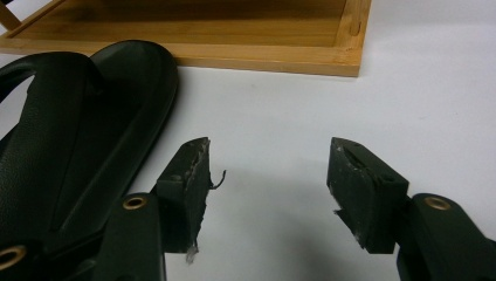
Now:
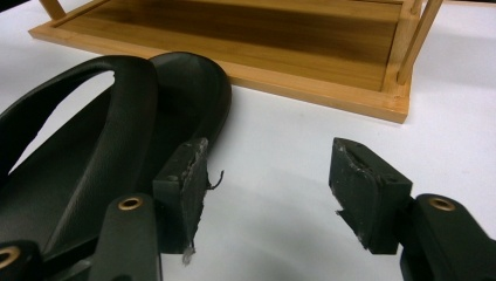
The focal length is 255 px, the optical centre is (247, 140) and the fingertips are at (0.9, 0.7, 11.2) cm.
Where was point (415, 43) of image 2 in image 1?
out of view
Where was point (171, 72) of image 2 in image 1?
[117, 63]
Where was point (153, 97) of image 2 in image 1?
[79, 91]
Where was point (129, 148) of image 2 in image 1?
[47, 146]
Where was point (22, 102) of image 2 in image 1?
out of view
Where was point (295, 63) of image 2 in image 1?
[246, 32]
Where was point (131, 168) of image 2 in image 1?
[53, 166]
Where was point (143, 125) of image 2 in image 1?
[64, 122]
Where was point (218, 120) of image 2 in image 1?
[161, 106]
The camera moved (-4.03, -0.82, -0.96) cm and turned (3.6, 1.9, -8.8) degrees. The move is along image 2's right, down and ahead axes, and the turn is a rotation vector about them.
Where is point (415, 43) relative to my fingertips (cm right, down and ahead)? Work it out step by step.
Same point in image 1: out of view, so can't triangulate
Estimated depth ≈ 17.7 cm
Right of the camera ≈ 11.8 cm
Down from the camera ≈ -6.8 cm
Offset = (right, down, depth) − fingertips = (11.8, -6.8, 17.7) − (0.9, 0.7, 11.2) = (10.9, -7.5, 6.5) cm
Between the fingers? no
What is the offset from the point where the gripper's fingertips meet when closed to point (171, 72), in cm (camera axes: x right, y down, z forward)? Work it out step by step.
Same point in image 1: (117, 63)
Lens distortion: small
Corrected for the turn = (117, 63) rotated by (-3.6, -1.9, 8.8) degrees = (121, 60)
Disparity in x = 121 − 171 = -50 px
Pixels from centre = 121 − 247 = -126 px
Depth = (focal length × move right − pixels from centre × move ahead) / disparity = (255 × (-4.03) − (-126) × (-0.96)) / (-50) = (-1027.65 − 120.96) / (-50) = -1148.61 / (-50) = 23.0 cm
Right of the camera = (x − centre x) × depth / focal length = (171 − 247) × 23.0 / 255 = -6.9 cm
Down from the camera = (y − centre y) × depth / focal length = (72 − 140) × 23.0 / 255 = -6.1 cm
Offset = (right, down, depth) − fingertips = (-6.9, -6.1, 23.0) − (0.9, 0.7, 11.2) = (-7.8, -6.8, 11.8) cm
Between the fingers? no
